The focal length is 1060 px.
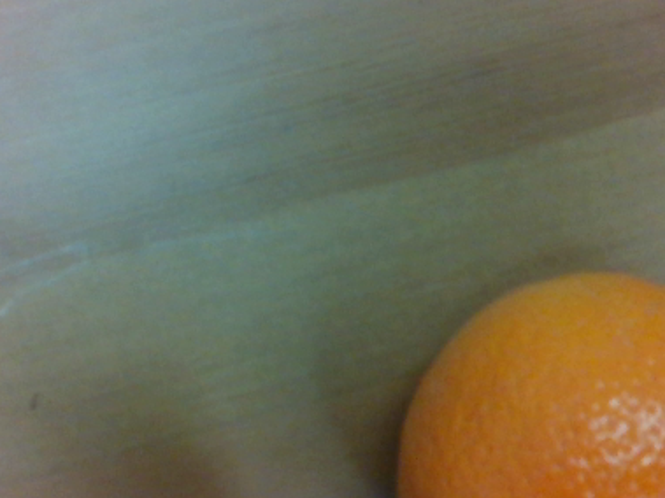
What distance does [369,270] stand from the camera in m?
0.143

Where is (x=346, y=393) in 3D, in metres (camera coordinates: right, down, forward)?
(0.002, 0.020, 0.146)

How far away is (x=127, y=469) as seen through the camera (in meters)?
0.146

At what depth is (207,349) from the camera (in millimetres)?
144

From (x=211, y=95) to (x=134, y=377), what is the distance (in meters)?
0.039

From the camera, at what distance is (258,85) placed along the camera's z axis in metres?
0.141

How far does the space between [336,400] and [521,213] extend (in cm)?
3.6

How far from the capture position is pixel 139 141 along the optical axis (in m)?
0.140

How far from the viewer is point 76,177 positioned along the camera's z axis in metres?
0.140

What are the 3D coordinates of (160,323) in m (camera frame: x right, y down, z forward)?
(-0.023, 0.010, 0.143)

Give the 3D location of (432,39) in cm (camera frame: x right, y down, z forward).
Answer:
(1.3, -2.8, 14.1)

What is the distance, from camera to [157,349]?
5.65 inches

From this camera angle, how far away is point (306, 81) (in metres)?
0.141

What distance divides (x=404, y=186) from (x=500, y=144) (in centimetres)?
1.4

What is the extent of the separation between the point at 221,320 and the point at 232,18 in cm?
4.0

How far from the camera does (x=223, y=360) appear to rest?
0.472 ft

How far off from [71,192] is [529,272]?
0.063 meters
